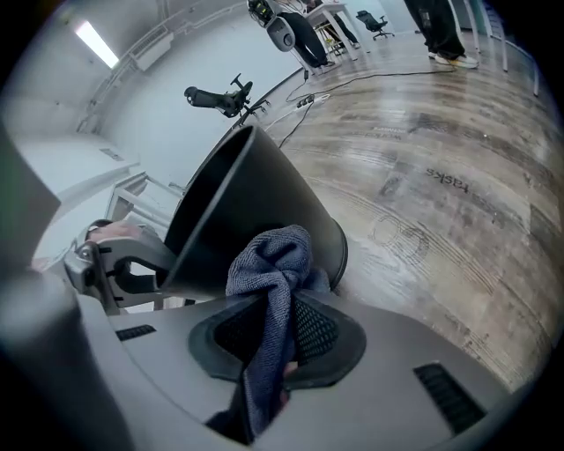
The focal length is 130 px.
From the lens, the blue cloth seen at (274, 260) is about 10.7 cm away.
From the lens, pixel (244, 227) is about 9.6 cm away.
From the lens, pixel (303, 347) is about 8.0 cm away.
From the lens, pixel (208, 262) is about 8.4 cm away.
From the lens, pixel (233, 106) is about 152.8 cm away.
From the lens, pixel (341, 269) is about 23.9 cm away.
